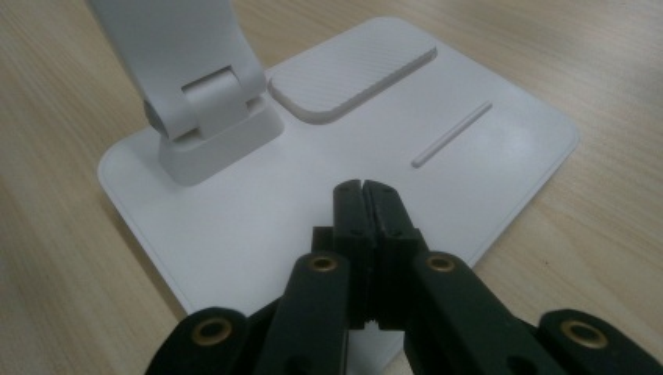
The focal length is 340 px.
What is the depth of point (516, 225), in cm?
13.5
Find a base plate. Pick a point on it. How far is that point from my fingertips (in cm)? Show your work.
Where the fingertips would meet: at (357, 207), depth ≈ 11.2 cm
Base plate: at (222, 230), depth ≈ 11.3 cm
Forward = object depth - fingertip depth = 11.3 - 11.2 = 0.1 cm
Right of the fingertips ≈ -4.5 cm
Down from the fingertips ≈ 0.8 cm
Straight-line distance = √(forward² + right² + down²) = √(0.1² + (-4.5)² + 0.8²) = 4.6 cm
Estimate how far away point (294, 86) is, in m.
0.149
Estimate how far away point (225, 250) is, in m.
0.109
